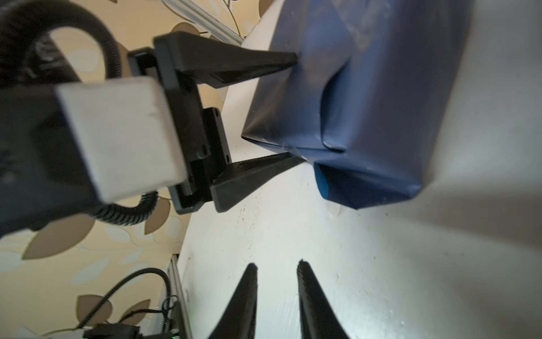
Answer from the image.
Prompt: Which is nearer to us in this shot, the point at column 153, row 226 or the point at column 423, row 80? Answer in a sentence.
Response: Between the point at column 153, row 226 and the point at column 423, row 80, the one closer to the camera is the point at column 423, row 80.

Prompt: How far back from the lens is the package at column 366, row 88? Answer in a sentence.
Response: Along the camera's viewing axis, the package at column 366, row 88 is 7.9 cm out.

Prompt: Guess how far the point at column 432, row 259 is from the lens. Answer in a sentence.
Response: Along the camera's viewing axis, the point at column 432, row 259 is 10.1 cm out.

